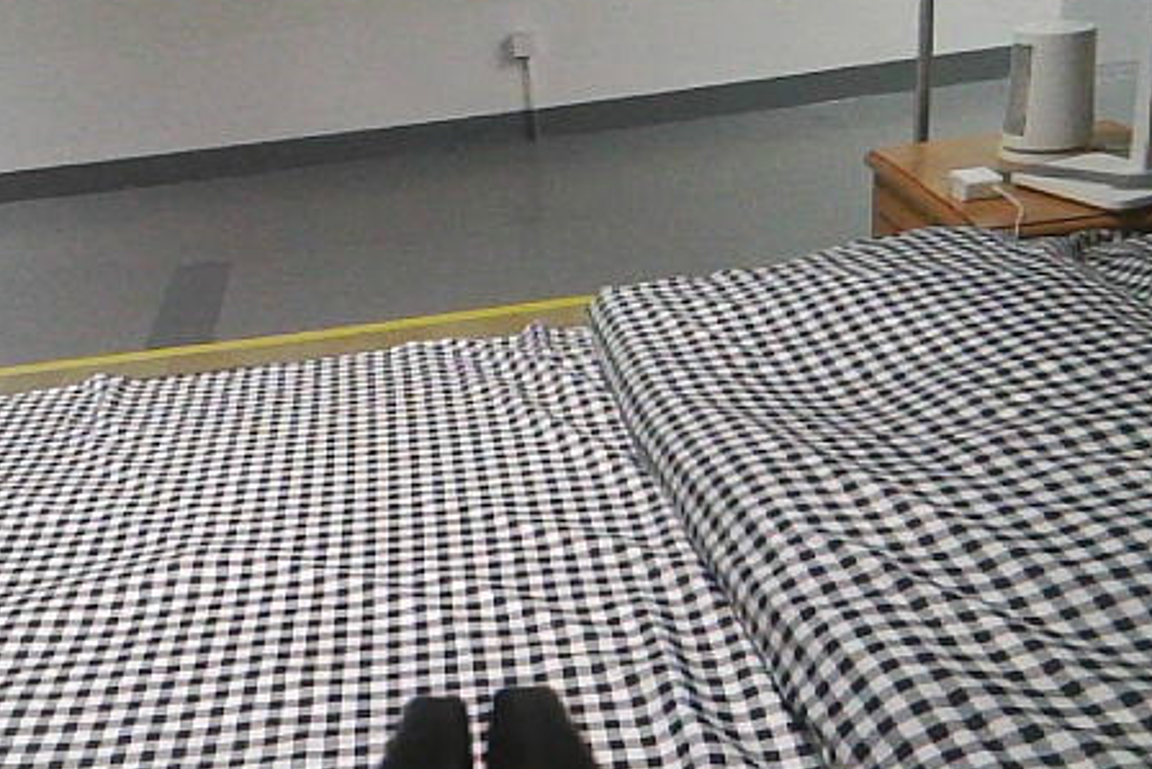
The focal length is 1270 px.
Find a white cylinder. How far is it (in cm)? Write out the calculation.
Position in the image: (1055, 52)
Edge pixels: (1048, 154), (1052, 23)
Size in the image = sqrt((1052 - 1048)^2 + (154 - 23)^2) = 131 px
Real size ≈ 18.0 cm
Distance from the camera = focal length * real size / size in the image = 1270 * 18.0 / 131 = 174.5 cm
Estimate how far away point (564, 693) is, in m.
0.860
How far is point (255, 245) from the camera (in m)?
3.739
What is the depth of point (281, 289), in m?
3.339
